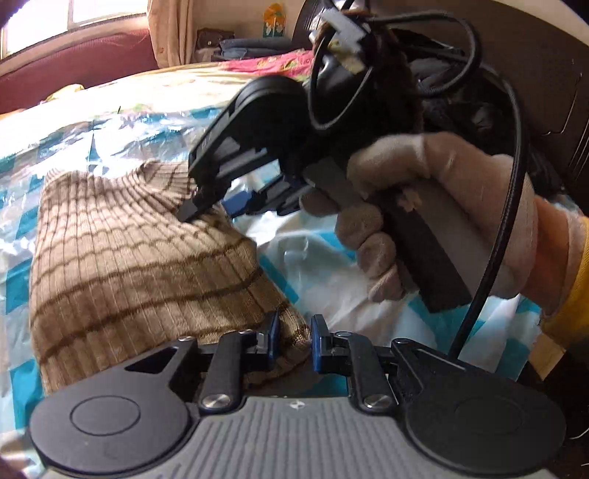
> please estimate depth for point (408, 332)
17.5 cm.
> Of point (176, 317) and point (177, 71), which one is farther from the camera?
Point (177, 71).
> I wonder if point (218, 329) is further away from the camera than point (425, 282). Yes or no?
Yes.
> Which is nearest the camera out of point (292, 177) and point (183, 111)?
Point (292, 177).
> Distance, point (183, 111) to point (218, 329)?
53.5 cm.
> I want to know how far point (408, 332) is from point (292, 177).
13.1 cm.
